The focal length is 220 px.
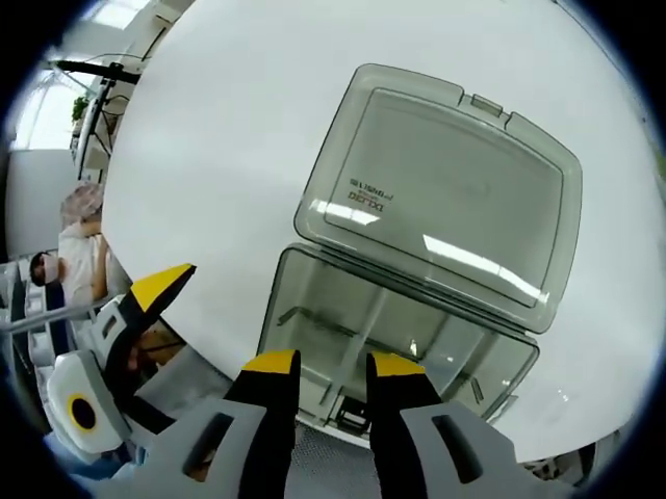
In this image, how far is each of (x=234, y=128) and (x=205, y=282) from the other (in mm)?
154

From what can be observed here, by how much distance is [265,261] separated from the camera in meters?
0.170

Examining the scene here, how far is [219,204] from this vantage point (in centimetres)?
17.9

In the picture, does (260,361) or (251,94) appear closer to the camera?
(260,361)

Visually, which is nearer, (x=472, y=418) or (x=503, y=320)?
(x=472, y=418)

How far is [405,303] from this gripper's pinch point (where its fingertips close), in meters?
0.055

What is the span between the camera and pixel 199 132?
18.0 cm

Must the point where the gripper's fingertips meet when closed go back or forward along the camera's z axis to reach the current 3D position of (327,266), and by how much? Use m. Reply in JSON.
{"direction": "forward", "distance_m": 0.028}

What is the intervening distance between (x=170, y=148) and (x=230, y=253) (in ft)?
0.592

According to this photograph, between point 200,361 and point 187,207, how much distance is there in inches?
7.58

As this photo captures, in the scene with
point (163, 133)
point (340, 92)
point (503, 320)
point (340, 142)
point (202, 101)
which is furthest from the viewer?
point (163, 133)

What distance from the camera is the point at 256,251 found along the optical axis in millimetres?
171

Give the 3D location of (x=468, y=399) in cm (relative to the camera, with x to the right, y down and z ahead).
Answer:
(10.0, 10.8, 11.4)

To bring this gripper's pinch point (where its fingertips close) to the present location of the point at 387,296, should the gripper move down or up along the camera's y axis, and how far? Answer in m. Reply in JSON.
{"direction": "up", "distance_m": 0.033}

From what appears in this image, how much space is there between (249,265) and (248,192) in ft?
0.199

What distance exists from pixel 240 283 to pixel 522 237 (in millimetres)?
212

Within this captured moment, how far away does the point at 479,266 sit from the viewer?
99 millimetres

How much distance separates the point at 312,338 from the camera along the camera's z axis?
0.540 ft

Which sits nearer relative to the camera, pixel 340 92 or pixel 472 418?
pixel 472 418

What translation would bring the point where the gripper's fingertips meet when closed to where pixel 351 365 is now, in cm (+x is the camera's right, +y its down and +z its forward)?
(1.0, 2.6, 3.3)

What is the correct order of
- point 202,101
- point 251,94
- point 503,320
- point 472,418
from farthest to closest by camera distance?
point 202,101
point 251,94
point 503,320
point 472,418

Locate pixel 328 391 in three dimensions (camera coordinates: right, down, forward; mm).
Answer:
(-5, 122, 169)

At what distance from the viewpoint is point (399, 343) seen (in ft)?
0.474

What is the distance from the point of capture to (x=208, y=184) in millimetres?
181

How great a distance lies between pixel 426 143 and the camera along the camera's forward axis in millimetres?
101

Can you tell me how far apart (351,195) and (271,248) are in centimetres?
8.2

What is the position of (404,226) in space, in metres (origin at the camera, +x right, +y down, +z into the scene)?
(0.036, -0.015, 0.109)
